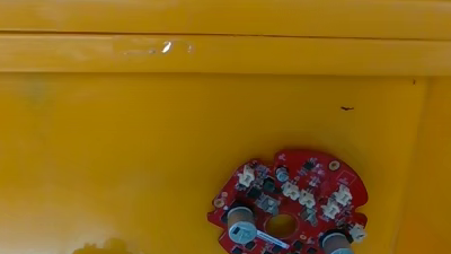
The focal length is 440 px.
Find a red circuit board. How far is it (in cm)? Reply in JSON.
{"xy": [323, 176], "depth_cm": 25.2}
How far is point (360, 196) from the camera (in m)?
0.258
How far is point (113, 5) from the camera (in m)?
0.168
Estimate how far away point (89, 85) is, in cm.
24.1
